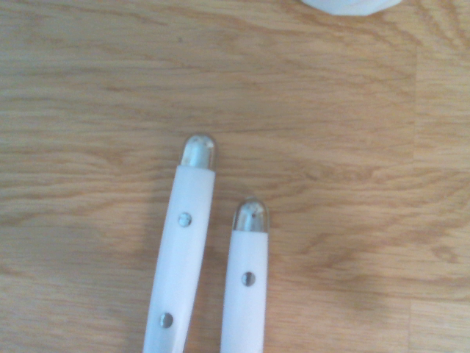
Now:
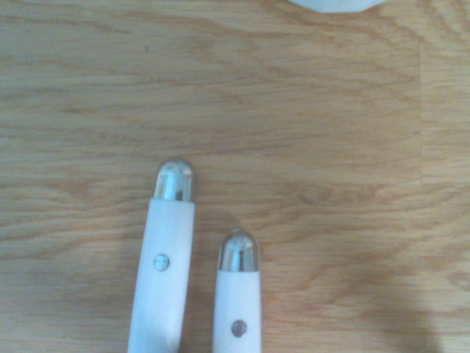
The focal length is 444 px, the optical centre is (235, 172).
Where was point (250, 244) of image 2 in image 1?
[261, 210]
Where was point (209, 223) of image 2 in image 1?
[226, 192]
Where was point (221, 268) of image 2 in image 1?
[235, 228]
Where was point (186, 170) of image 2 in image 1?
[209, 143]
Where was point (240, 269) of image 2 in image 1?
[252, 229]
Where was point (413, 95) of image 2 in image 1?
[409, 91]
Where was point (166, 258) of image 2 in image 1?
[189, 216]
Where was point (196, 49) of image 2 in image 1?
[222, 41]
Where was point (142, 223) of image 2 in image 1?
[168, 189]
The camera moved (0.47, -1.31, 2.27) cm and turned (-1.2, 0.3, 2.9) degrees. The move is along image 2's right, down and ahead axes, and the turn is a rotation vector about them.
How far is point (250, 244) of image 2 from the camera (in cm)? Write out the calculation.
In image 1: (261, 210)
Lens distortion: small
With the camera's turn undone = (261, 210) rotated by (1.2, -0.3, -2.9) degrees = (260, 199)
Disparity in y = 199 - 244 = -45 px
Pixels from centre = 199 - 172 = 27 px
Depth = (focal length * move down - pixels from centre * move ahead) / disparity = (444 * (-1.31) - 27 * 2.27) / (-45) = (-581.64 - 61.29) / (-45) = -642.93 / (-45) = 14.3 cm
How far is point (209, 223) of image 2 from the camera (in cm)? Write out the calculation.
In image 1: (226, 192)
Lens distortion: small
With the camera's turn undone = (226, 192) rotated by (1.2, -0.3, -2.9) degrees = (224, 183)
Disparity in y = 183 - 223 = -40 px
Pixels from centre = 183 - 172 = 11 px
Depth = (focal length * move down - pixels from centre * move ahead) / disparity = (444 * (-1.31) - 11 * 2.27) / (-40) = (-581.64 - 24.97) / (-40) = -606.61 / (-40) = 15.2 cm
